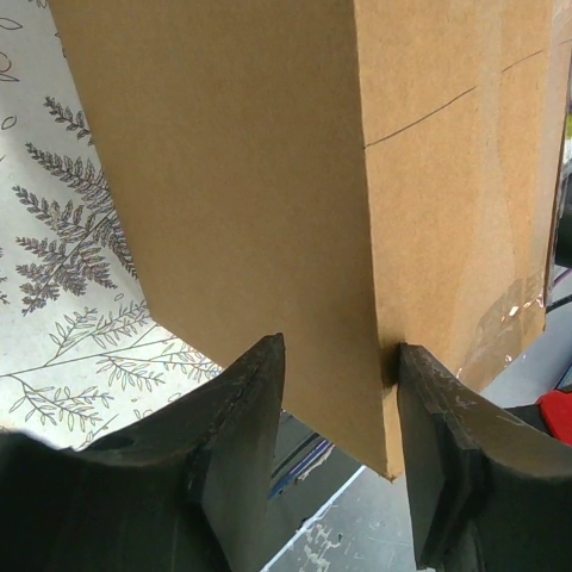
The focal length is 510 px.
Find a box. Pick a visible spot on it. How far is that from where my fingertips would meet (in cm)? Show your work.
Where the fingertips would meet: at (342, 356), depth ≈ 14.9 cm
Box: at (328, 131), depth ≈ 11.6 cm
Forward = object depth − fingertip depth = 11.6 − 14.9 = -3.3 cm
Right of the fingertips ≈ -0.3 cm
Down from the fingertips ≈ -5.5 cm
Straight-line distance = √(forward² + right² + down²) = √((-3.3)² + (-0.3)² + (-5.5)²) = 6.4 cm
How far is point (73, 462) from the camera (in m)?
0.040
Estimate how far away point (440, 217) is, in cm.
14.1
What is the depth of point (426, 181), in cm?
13.1
